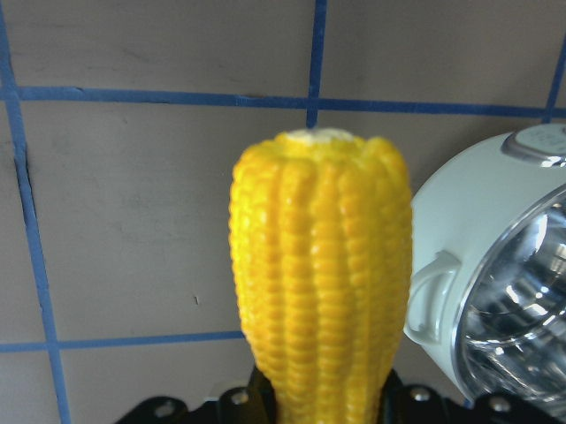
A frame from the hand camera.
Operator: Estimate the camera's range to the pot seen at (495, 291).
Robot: 40.0 cm
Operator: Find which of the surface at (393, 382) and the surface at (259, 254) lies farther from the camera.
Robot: the surface at (393, 382)
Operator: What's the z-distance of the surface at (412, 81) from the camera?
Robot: 36.4 cm
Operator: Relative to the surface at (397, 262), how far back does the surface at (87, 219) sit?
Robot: 25.0 cm
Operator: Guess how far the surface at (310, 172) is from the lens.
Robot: 9.6 cm
